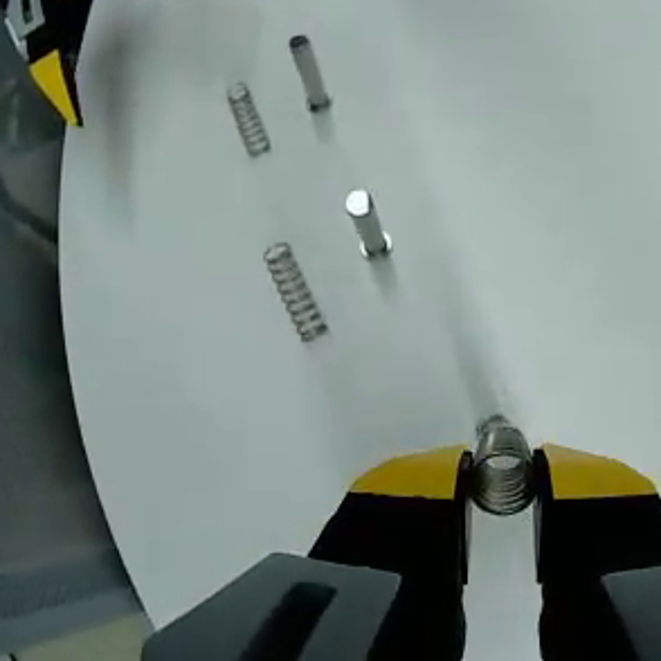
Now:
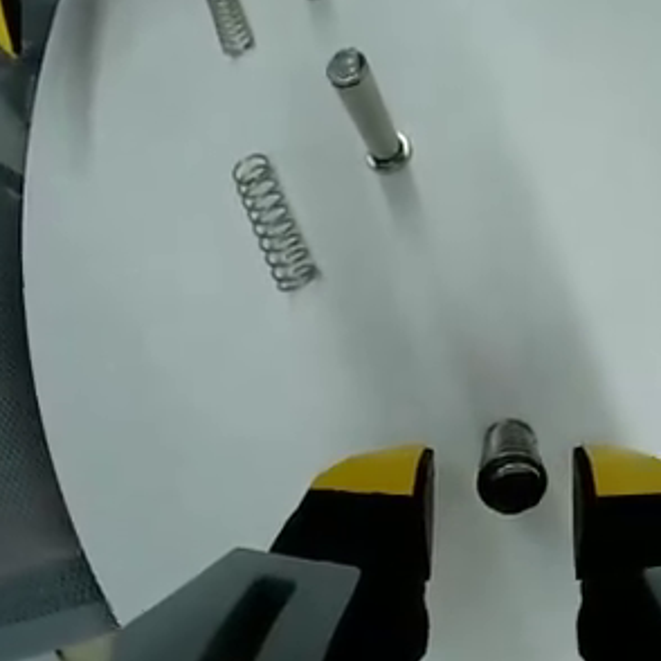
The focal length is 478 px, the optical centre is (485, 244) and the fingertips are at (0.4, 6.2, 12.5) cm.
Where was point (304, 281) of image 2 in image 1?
[316, 335]
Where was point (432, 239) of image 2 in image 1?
[409, 310]
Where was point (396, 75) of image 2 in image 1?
[382, 185]
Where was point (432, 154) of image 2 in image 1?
[409, 246]
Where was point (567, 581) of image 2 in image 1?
[530, 583]
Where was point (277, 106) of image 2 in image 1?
[290, 202]
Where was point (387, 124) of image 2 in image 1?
[378, 229]
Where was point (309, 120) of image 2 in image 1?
[316, 216]
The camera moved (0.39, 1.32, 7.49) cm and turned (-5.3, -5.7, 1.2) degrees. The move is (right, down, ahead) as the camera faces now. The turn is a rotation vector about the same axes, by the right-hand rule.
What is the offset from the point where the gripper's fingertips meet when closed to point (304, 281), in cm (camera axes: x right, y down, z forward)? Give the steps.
Same point in image 1: (316, 335)
Lens distortion: small
With the camera's turn undone = (316, 335) rotated by (5.3, 5.7, -1.2) degrees = (371, 291)
Parallax in x = 371 - 304 = 67 px
Pixels from centre = 371 - 485 = -114 px
Depth = (focal length * move right - pixels from centre * move ahead) / parallax = (478 * 0.39 - (-114) * 7.49) / 67 = (186.42 - (-853.86)) / 67 = 1040.28 / 67 = 15.5 cm
Right of the camera ~ -6.2 cm
Down from the camera ~ 1.3 cm
From the fingertips = (right, down, depth) - fingertips = (-6.2, 1.3, 15.5) - (0.4, 6.2, 12.5) = (-6.6, -4.9, 3.0) cm
Between the fingers? no
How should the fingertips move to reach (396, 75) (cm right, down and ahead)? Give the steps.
Same point in image 1: (382, 185)
Lens distortion: too large to triangulate
Depth ~ 18.2 cm
Right of the camera ~ -3.6 cm
Down from the camera ~ -6.8 cm
From the fingertips = (right, down, depth) - fingertips = (-3.6, -6.8, 18.2) - (0.4, 6.2, 12.5) = (-4.0, -13.0, 5.7) cm
Between the fingers? no
